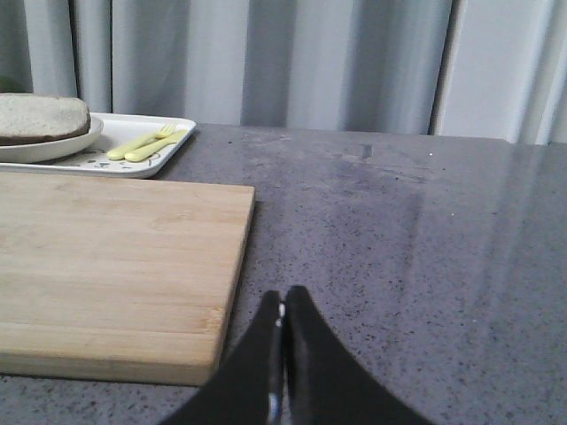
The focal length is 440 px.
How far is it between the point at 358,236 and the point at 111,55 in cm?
57.0

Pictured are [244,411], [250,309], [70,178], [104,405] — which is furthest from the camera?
[70,178]

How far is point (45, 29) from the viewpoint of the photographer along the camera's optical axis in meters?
0.701

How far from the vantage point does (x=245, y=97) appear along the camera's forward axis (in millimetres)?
760

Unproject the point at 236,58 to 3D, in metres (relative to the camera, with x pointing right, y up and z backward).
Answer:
(-0.075, 0.242, -0.737)

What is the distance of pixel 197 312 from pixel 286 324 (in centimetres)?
15.9

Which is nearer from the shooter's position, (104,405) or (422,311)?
(104,405)

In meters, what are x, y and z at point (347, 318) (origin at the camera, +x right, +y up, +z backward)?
(0.041, -0.071, -0.269)

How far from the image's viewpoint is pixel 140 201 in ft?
1.239

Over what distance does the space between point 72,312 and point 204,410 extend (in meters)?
0.200

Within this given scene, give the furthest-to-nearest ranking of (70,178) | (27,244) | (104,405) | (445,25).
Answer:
(445,25), (70,178), (27,244), (104,405)

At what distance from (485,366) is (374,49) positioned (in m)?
0.595

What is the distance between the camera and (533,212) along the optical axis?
0.444 metres

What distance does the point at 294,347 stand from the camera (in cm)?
8.7

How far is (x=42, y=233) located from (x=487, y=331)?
0.305m

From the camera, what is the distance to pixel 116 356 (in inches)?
8.22

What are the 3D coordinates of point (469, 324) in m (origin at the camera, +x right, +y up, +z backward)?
(0.116, -0.075, -0.271)

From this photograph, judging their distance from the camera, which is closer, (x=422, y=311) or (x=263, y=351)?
(x=263, y=351)

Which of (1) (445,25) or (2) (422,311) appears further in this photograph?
(1) (445,25)

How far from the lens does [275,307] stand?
10.0cm

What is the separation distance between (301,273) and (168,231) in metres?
0.105

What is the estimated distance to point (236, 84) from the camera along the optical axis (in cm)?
75.2

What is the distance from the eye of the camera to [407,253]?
35.1cm
